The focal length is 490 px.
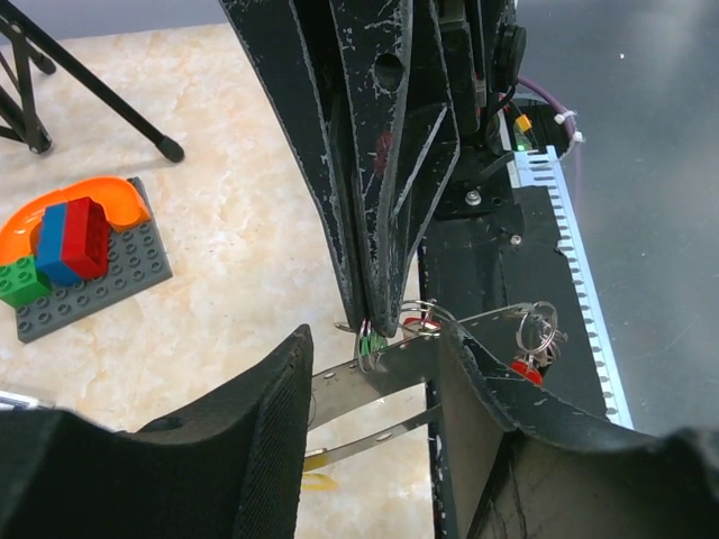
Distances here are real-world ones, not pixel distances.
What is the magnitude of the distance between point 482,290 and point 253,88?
353mm

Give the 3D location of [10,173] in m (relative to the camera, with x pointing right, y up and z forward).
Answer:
(-0.367, 0.101, 0.521)

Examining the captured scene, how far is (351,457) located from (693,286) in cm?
28.1

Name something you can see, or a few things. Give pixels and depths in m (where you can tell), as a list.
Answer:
- green tag (372, 343): 0.158 m
- red tag (524, 368)
- small split rings (538, 328)

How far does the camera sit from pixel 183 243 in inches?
17.35

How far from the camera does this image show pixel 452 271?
38.7cm

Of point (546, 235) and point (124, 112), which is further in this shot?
point (124, 112)

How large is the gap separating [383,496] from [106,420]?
210 mm

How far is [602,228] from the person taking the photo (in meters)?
0.388

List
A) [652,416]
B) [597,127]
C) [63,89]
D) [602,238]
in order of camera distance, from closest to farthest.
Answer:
[652,416]
[602,238]
[597,127]
[63,89]

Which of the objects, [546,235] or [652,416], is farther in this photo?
[546,235]

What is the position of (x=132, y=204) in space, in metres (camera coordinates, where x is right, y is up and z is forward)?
(-0.204, 0.058, 0.443)

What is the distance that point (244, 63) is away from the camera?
0.575 m

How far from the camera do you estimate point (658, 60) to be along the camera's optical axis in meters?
0.486

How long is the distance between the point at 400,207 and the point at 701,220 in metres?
0.351

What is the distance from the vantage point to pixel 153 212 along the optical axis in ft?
1.524

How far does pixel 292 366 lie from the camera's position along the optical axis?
106mm

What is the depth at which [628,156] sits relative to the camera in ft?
1.393
